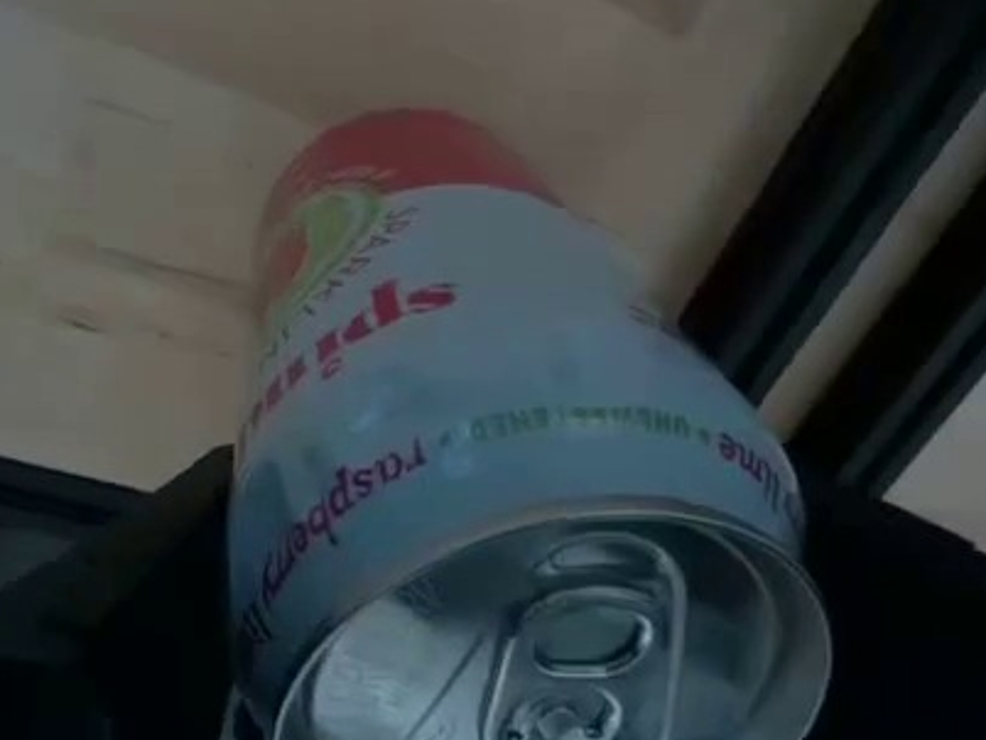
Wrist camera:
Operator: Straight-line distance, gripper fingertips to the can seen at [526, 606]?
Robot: 1.4 in
